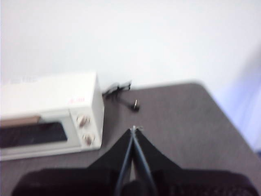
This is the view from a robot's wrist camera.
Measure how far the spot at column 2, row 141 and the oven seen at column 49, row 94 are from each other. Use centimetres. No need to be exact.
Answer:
about 21 centimetres
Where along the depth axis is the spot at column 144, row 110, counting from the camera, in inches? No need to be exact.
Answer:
about 31 inches
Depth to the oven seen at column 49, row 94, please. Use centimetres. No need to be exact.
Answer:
about 57 centimetres
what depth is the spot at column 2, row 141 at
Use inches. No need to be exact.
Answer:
about 23 inches
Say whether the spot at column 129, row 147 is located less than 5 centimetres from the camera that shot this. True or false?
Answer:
false
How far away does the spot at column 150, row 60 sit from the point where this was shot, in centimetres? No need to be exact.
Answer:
about 86 centimetres
